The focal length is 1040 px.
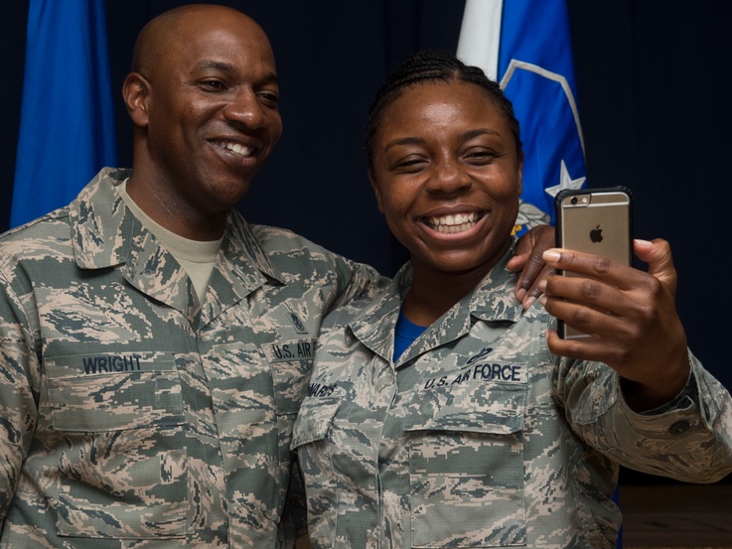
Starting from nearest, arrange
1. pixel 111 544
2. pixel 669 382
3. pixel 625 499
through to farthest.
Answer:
pixel 669 382 < pixel 111 544 < pixel 625 499

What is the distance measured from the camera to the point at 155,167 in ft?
5.37

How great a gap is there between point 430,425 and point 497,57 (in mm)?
1146

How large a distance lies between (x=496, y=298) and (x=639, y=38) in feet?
7.11

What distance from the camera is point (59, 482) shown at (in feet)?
4.70

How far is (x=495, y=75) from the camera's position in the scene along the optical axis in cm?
223

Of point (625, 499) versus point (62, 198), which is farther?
point (625, 499)

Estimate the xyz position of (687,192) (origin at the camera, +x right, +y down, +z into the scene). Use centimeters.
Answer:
(101, -26, 331)

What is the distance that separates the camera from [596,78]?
10.8 ft

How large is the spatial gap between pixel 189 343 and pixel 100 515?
10.6 inches

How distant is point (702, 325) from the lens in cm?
330

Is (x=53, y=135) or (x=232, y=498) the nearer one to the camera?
(x=232, y=498)

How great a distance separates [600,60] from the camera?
10.8ft

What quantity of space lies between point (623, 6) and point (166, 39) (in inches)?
80.1

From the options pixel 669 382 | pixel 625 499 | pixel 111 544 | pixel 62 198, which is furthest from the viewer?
pixel 625 499

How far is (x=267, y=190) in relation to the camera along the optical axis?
10.5 ft

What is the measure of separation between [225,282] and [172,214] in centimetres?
14

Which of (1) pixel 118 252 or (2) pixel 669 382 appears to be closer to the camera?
(2) pixel 669 382

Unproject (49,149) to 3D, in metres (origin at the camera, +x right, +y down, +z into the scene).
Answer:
(-0.67, -0.27, 2.19)

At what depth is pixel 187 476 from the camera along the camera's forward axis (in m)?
1.44

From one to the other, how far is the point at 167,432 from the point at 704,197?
7.70ft

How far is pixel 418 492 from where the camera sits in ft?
4.28

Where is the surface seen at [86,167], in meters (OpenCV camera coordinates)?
(-0.60, -0.23, 2.20)
